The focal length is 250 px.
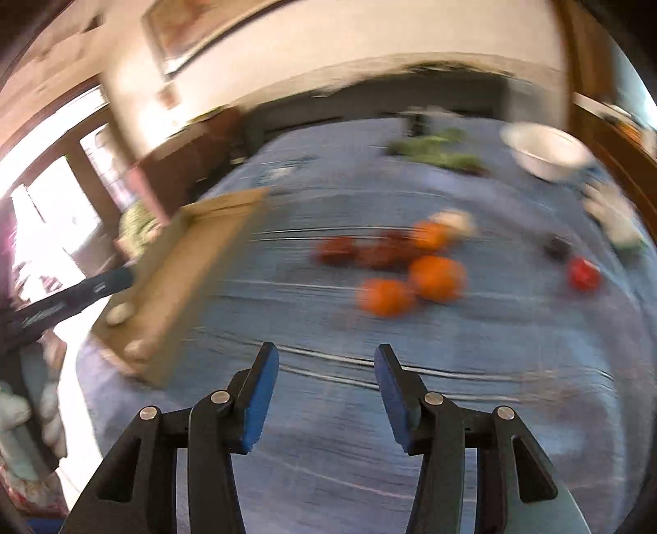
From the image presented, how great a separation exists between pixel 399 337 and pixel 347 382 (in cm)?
4.9

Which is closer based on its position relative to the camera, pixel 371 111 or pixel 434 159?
pixel 434 159

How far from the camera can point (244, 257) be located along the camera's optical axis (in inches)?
11.78

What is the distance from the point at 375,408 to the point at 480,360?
0.079 metres

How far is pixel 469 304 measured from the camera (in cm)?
17.4

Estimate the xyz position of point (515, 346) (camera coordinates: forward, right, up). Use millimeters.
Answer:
(138, 137, -45)

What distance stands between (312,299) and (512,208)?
0.802 feet

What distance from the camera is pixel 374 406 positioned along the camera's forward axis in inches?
5.77

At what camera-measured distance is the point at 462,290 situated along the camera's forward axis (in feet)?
0.607

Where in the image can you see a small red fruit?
(583, 273)

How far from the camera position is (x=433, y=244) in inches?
8.06

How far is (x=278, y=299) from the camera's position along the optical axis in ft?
0.776

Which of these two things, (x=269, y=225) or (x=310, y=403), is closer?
(x=310, y=403)

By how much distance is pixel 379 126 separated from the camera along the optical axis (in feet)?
1.771

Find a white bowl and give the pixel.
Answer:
(546, 152)

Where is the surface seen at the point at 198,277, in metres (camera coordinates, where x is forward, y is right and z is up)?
(0.237, -0.129, 0.006)

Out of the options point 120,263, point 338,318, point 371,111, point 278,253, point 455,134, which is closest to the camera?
point 338,318

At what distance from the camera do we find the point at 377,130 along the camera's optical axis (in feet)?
1.705

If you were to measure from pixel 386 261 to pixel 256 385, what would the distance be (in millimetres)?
161
